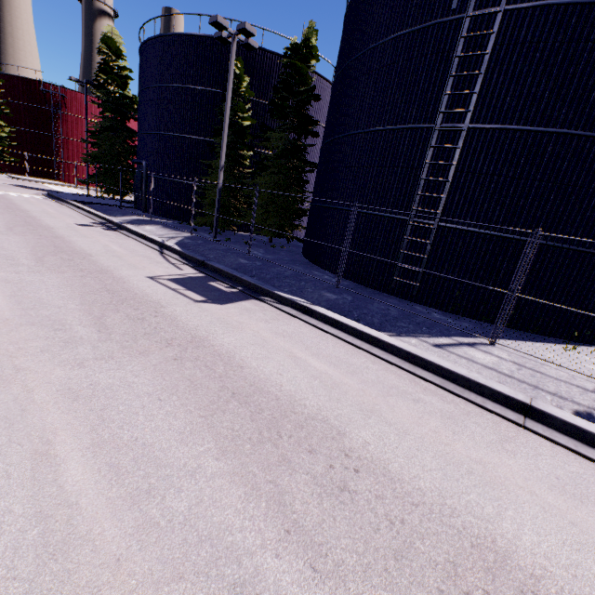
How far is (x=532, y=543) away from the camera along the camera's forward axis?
2.96 metres

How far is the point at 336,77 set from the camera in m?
14.9

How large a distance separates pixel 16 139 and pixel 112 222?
40.8 m

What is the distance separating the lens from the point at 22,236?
10711mm

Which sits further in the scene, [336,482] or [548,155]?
[548,155]

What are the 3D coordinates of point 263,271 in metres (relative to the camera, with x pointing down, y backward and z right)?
(-1.08, -12.12, -1.38)

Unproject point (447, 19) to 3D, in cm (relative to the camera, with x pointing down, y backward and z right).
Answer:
(-889, -953, 481)

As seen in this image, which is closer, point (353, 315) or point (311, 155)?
point (353, 315)

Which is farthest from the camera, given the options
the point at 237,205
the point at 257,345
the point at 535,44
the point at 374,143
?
the point at 237,205

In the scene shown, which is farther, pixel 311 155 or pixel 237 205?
pixel 311 155

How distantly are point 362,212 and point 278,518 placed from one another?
11.5m

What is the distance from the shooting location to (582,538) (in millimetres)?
3105

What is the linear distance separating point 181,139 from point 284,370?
877 inches

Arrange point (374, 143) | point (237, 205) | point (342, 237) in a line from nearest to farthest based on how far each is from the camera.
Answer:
point (374, 143), point (342, 237), point (237, 205)

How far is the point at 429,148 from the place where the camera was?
10.0 meters

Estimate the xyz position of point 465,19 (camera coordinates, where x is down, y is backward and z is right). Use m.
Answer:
(-8.36, -8.96, 5.05)

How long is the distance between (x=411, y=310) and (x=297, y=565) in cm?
876

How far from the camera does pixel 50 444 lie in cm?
304

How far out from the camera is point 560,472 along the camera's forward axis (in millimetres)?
3996

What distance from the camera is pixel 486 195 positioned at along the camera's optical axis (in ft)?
31.6

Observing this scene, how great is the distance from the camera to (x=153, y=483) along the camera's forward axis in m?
2.84

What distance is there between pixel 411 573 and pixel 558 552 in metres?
1.65

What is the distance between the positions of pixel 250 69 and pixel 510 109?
694 inches
